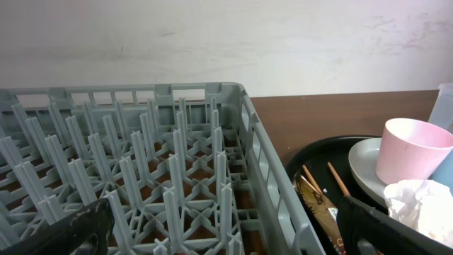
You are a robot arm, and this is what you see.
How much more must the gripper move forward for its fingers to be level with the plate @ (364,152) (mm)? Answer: 259 millimeters.
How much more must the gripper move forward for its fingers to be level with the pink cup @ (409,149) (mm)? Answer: 174 millimeters.
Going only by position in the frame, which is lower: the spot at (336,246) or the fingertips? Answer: The spot at (336,246).
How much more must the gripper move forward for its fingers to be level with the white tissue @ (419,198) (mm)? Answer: 123 millimeters.
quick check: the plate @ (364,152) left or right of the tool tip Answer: Right.
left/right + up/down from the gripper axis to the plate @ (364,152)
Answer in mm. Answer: Right by 233 millimeters; down by 136 millimeters.
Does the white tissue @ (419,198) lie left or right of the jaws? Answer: Right.
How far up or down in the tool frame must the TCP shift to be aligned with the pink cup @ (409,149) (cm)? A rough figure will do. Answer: Down by 8 centimeters.
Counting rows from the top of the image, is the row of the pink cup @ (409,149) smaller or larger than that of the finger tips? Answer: Smaller.
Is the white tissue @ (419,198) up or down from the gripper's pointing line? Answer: Down.
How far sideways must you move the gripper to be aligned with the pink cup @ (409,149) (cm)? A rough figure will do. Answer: Right by 23 centimeters.
